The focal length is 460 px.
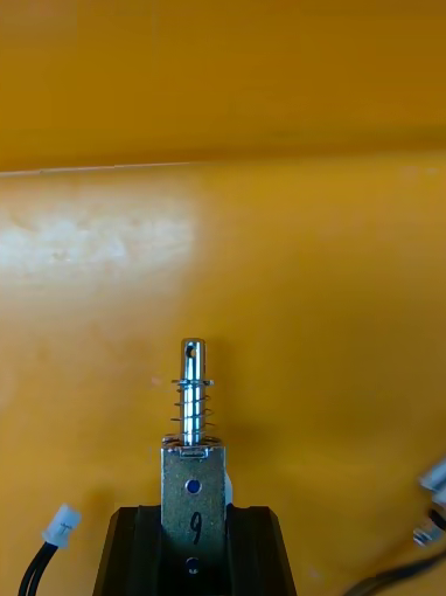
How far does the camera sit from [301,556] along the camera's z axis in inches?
4.73

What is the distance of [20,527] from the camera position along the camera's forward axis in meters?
0.12

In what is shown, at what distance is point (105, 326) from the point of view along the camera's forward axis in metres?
0.12

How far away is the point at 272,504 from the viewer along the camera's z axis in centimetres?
12.0

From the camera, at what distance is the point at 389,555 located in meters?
0.12

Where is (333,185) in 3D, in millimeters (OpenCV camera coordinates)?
(28, -29, 120)

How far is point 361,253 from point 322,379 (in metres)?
0.03

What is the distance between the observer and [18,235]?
4.75 inches

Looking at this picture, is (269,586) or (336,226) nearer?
(269,586)

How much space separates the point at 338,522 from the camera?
12.0 cm

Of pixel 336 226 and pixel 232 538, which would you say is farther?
pixel 336 226

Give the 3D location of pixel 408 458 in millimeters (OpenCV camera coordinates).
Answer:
(48, 41, 120)

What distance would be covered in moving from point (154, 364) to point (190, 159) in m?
0.05

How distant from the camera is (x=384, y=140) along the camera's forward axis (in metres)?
0.12

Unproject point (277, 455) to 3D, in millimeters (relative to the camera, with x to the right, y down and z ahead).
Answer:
(14, 41, 120)

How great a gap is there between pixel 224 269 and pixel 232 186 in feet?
0.07

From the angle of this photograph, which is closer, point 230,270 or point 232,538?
point 232,538

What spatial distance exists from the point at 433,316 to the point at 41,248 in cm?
10.4

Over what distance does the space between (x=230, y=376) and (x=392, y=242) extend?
5.4 cm

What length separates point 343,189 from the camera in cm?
12.0
